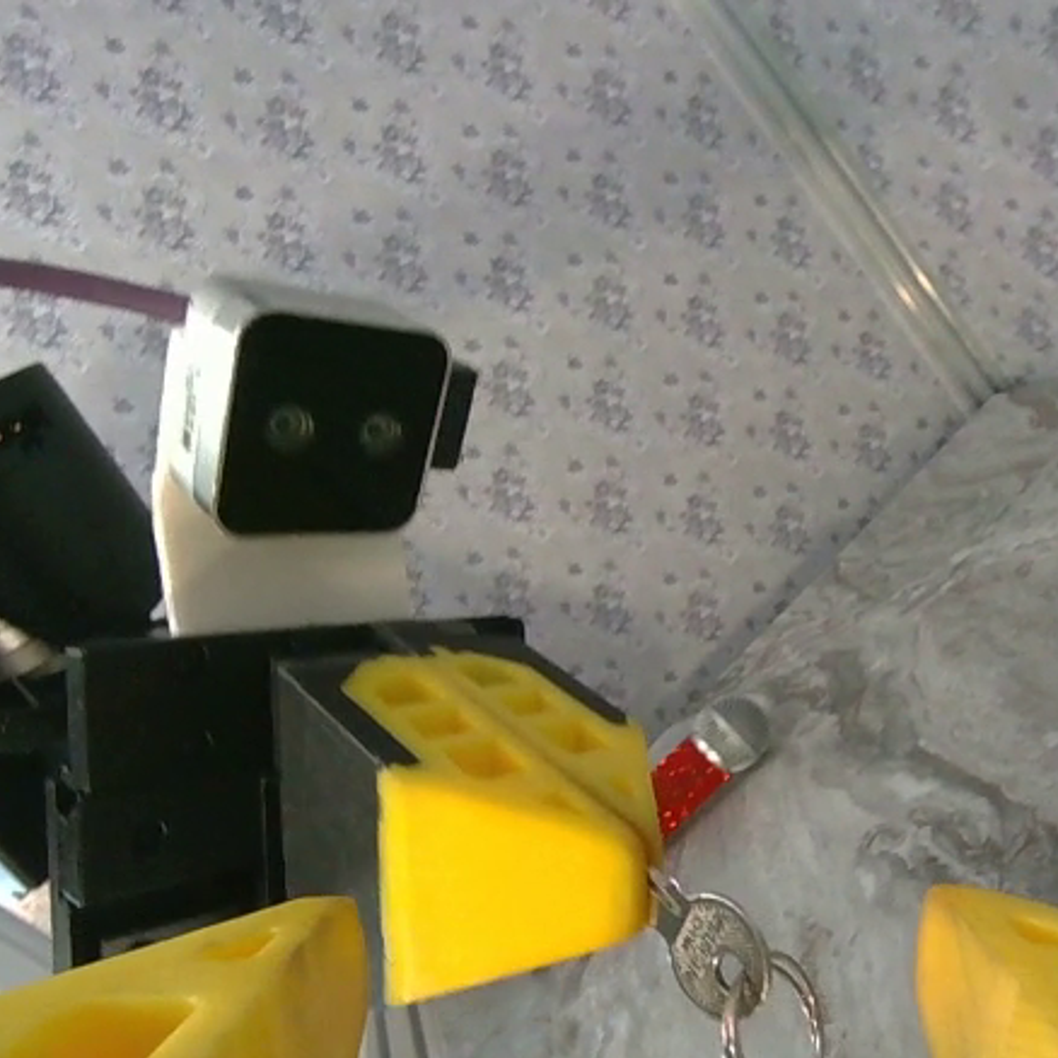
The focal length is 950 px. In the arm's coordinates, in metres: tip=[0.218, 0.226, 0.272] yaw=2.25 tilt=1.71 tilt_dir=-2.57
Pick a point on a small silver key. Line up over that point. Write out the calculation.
Small silver key: pixel (706, 931)
Where the gripper would land: below the image
Error right in the image ≈ -0.004 m
Error up in the image ≈ 0.027 m
Image right, in the arm's axes = (cos(yaw), sin(yaw)) = (cos(2.25), sin(2.25)) = (-0.628, 0.778)
Image up, in the arm's axes = (-sin(yaw), cos(yaw)) = (-0.778, -0.628)
Move = error right * image right + error up * image up = -0.004 * (-0.628, 0.778) + 0.027 * (-0.778, -0.628) = (-0.018, -0.020) m
New position = tip + move = (0.218, 0.226) + (-0.018, -0.020) = (0.200, 0.206) m
Length of the move = sqrt((-0.018)^2 + (-0.020)^2) = 0.027 m
Already lined up (within 0.02 m)? 0.027 >= 0.02, so no
